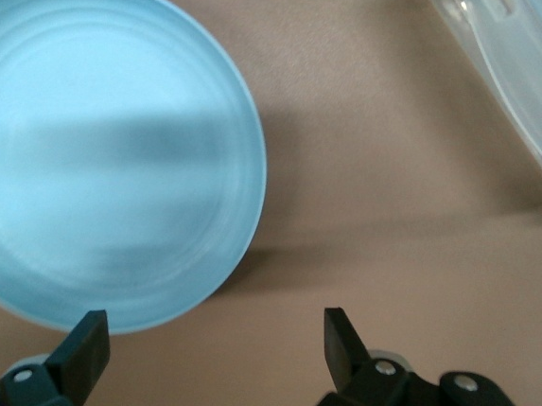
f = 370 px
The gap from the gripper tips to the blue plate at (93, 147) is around 0.126 m.
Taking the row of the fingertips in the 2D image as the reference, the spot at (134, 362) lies below it.
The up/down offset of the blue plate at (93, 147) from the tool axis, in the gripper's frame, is 0.073 m up.
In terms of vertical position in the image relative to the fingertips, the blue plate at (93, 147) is further up.
